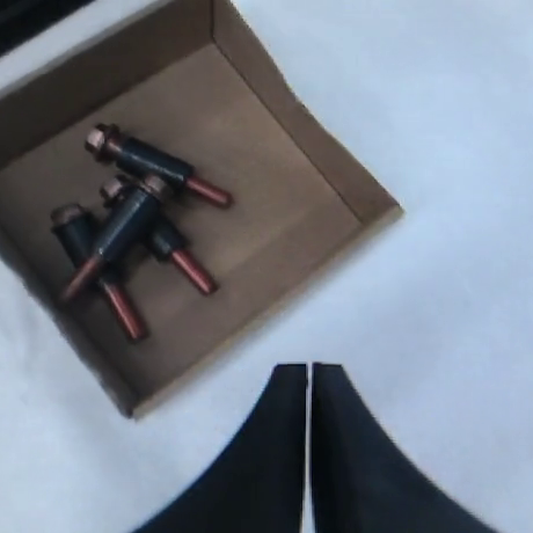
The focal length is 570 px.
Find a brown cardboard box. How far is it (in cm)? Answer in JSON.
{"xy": [183, 78], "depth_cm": 29.3}
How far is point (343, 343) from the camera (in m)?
0.29
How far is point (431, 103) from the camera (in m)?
0.32
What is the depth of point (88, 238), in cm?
25.6
